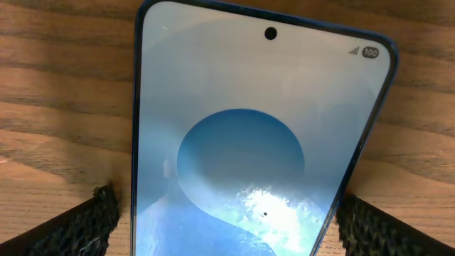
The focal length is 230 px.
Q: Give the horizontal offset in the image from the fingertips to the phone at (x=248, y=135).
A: 0.8 cm right
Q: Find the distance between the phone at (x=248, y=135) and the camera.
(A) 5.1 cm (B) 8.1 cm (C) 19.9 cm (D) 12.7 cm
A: (B) 8.1 cm
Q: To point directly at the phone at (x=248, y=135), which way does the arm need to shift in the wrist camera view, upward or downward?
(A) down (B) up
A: (B) up
